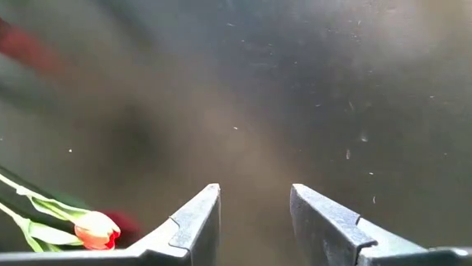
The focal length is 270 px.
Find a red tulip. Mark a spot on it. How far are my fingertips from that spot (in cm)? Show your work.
Where the fingertips would meet: at (261, 195), depth ≈ 10.9 cm
Red tulip: at (97, 230), depth ≈ 26.0 cm
Ahead = object depth − fingertip depth = 26.0 − 10.9 = 15.1 cm
Right of the fingertips ≈ -14.5 cm
Down from the fingertips ≈ 6.0 cm
Distance = √(ahead² + right² + down²) = √(15.1² + (-14.5)² + 6.0²) = 21.8 cm
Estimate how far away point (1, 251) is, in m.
0.316
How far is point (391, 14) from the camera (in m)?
0.250
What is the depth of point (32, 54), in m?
0.375
